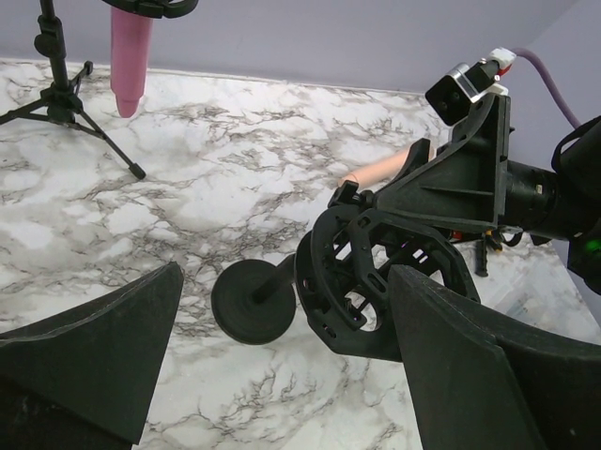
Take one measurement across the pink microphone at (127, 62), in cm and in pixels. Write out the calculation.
Physical size ≈ 3.1 cm
Edge pixels: (111, 62), (146, 62)
Size in the image = 146 − 111 = 35 px
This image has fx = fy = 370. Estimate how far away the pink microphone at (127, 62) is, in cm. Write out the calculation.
Distance from the camera = focal length × physical size / size in the image = 370 × 3.1 / 35 = 32.8 cm
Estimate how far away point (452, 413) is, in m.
0.090
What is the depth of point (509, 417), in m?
0.066
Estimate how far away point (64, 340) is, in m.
0.077
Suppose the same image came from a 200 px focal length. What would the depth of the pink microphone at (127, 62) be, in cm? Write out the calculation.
Distance from the camera = focal length × physical size / size in the image = 200 × 3.1 / 35 = 17.7 cm
